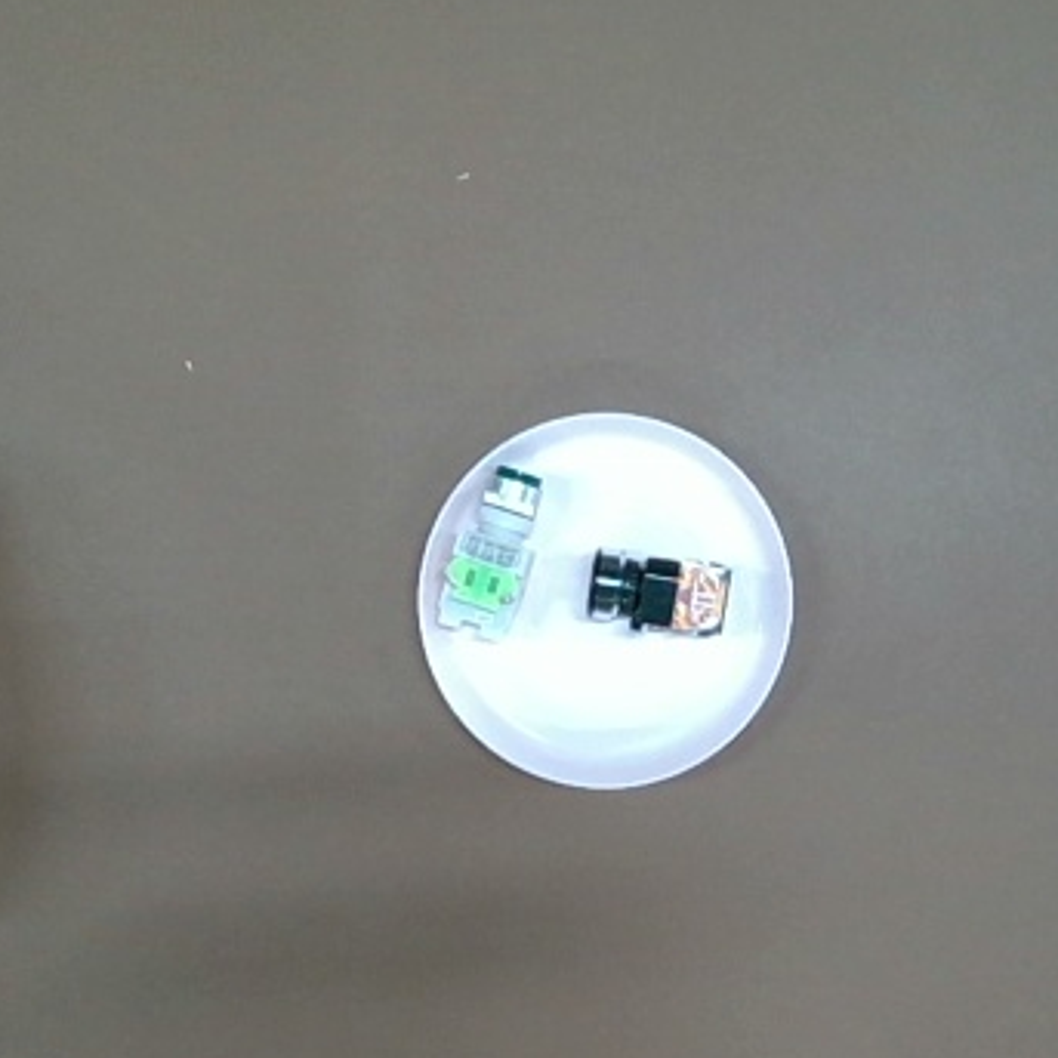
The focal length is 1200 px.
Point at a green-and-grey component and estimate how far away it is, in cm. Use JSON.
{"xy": [488, 566], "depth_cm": 57.9}
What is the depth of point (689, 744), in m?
0.601
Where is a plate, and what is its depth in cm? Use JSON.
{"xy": [596, 704], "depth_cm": 61.1}
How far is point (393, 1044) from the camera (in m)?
0.639
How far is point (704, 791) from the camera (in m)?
0.614
